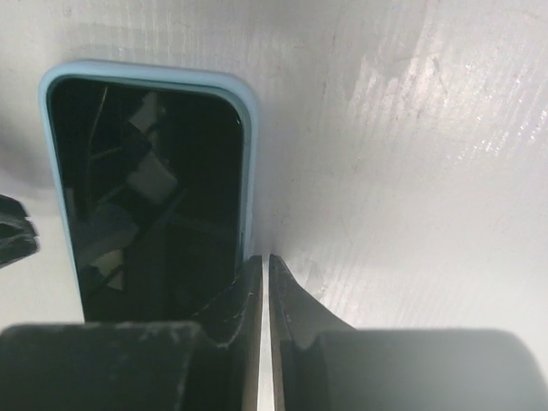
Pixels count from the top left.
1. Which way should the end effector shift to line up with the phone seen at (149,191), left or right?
left
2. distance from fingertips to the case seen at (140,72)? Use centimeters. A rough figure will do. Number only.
9
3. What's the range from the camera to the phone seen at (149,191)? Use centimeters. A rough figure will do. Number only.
13
